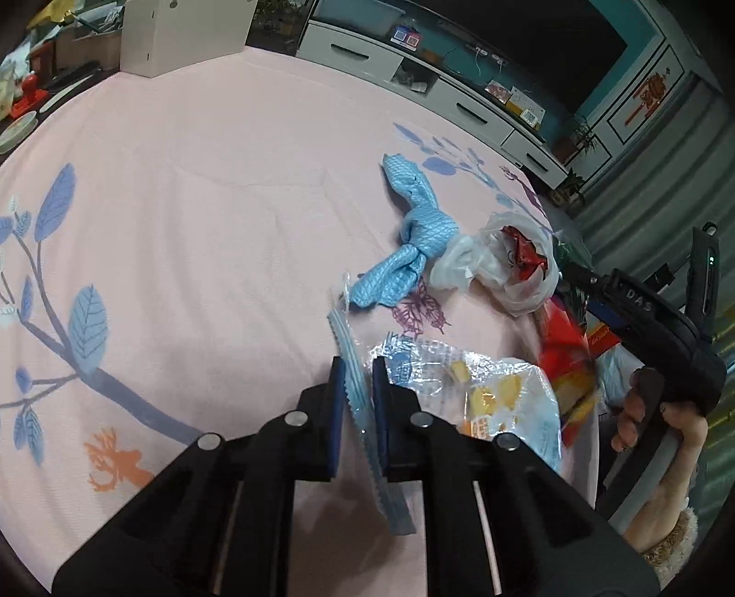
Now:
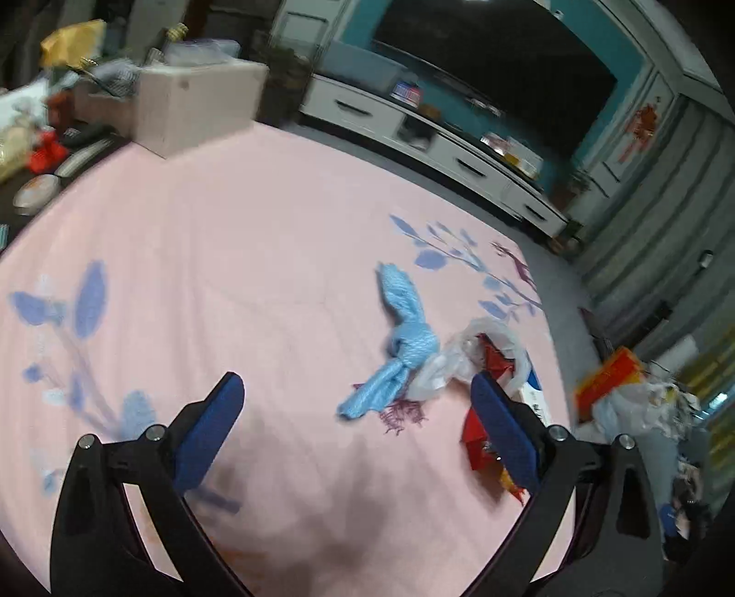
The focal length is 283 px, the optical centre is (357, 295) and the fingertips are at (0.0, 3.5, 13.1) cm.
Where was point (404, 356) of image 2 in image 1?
[420, 241]
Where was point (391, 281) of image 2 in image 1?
[398, 170]
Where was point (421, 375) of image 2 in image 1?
[444, 257]
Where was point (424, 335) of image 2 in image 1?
[441, 218]
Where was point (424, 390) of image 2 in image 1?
[451, 272]
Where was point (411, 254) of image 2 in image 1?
[419, 157]
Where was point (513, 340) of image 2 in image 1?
[542, 237]
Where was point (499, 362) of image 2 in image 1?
[531, 254]
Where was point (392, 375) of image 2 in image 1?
[406, 262]
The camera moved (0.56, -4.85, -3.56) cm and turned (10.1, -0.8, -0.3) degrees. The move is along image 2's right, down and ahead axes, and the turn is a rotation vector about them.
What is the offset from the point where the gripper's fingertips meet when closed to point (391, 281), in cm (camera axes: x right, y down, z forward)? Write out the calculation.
In image 1: (398, 170)
Lens distortion: too large to triangulate
Estimated depth ≈ 25.4 cm
Right of the camera = (x − centre x) × depth ÷ focal length = (391 − 357) × 25.4 ÷ 283 = 3.1 cm
Down from the camera = (y − centre y) × depth ÷ focal length = (281 − 295) × 25.4 ÷ 283 = -1.3 cm
Offset = (right, down, depth) − fingertips = (3.1, -1.3, 25.4) − (0.0, 3.5, 13.1) = (3.1, -4.8, 12.3) cm
Between the fingers? no
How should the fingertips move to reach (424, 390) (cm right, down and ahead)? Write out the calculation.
In image 1: (451, 272)
Lens distortion: too large to triangulate
Estimated depth ≈ 17.8 cm
Right of the camera ≈ 4.5 cm
Down from the camera ≈ 6.4 cm
Offset = (right, down, depth) − fingertips = (4.5, 6.4, 17.8) − (0.0, 3.5, 13.1) = (4.5, 2.9, 4.7) cm
Between the fingers? no
